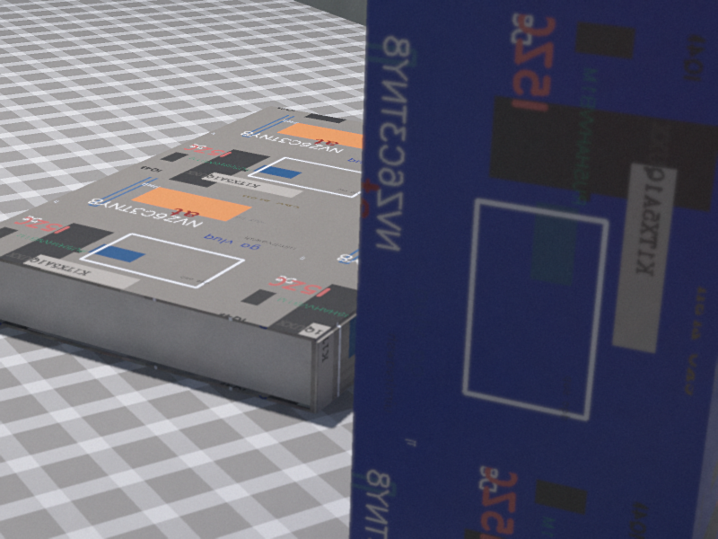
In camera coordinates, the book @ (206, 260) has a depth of 45.3 centimetres.
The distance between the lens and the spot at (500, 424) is 28.1 centimetres.
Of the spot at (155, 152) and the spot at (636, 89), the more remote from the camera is the spot at (155, 152).
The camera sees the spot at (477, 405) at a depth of 28.1 centimetres.
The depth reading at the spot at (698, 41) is 24.1 centimetres.
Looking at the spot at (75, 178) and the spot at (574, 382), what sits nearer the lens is the spot at (574, 382).
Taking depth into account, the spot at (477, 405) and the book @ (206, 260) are 18.8 centimetres apart.
